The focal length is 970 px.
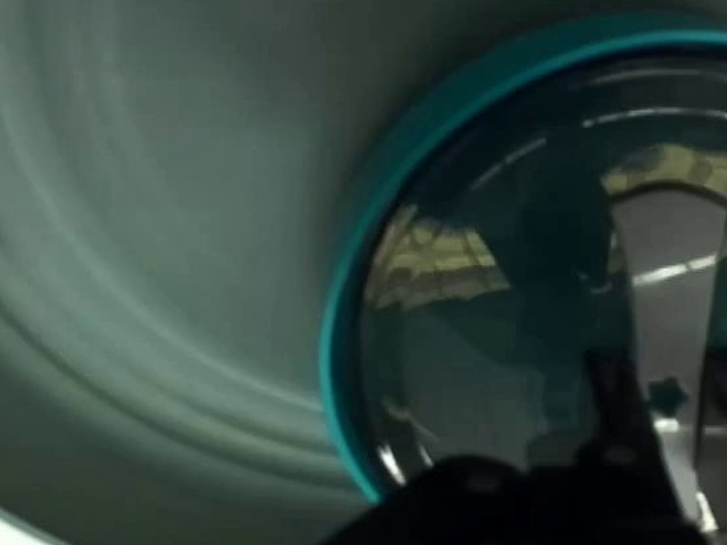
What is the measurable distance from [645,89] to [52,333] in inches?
4.61

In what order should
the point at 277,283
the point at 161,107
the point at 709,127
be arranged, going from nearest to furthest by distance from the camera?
1. the point at 709,127
2. the point at 161,107
3. the point at 277,283

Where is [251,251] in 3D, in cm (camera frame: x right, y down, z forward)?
(-2.1, -0.4, 19.2)

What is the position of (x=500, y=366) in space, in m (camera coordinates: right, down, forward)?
(0.023, 0.016, 0.160)

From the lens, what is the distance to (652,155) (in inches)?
5.85

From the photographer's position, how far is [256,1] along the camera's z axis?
0.543ft

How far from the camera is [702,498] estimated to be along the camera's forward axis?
15.3 centimetres

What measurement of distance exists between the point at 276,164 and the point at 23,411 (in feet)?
0.215

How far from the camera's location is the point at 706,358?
156mm

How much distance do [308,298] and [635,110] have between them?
8.1 centimetres

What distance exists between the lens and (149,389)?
202 millimetres

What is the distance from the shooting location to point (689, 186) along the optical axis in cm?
14.8

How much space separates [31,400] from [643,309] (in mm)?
114

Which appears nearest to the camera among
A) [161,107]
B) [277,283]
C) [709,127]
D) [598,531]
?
[598,531]

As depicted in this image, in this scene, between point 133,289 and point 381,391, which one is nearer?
point 381,391

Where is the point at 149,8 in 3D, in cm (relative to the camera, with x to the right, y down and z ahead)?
(-3.4, -4.3, 16.3)

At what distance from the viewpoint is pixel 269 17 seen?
0.167m

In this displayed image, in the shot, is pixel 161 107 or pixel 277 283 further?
pixel 277 283

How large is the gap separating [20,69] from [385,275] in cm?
6.7

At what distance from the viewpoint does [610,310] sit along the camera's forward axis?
0.504 feet

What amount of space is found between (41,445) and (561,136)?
113mm

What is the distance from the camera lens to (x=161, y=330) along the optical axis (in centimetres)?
19.7

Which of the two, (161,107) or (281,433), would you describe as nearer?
(161,107)
